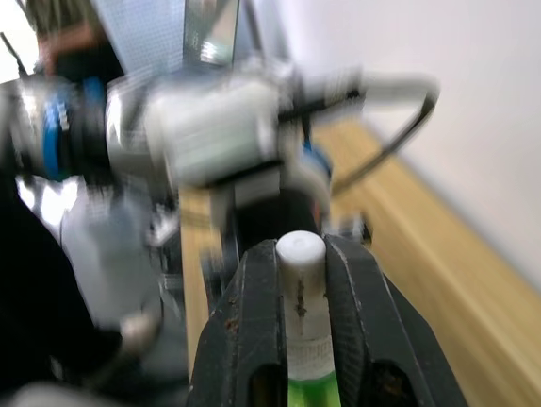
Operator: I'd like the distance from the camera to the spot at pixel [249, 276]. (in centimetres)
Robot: 7.7 cm.
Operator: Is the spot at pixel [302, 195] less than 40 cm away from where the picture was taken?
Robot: yep
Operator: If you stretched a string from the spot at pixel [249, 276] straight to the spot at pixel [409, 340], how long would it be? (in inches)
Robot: They're about 1.3 in apart.
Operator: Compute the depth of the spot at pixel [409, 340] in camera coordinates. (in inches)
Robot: Looks like 2.4 in.
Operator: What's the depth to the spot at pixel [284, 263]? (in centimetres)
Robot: Maybe 9.1 cm.
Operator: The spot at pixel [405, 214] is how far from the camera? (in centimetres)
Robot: Approximately 44.0 cm.
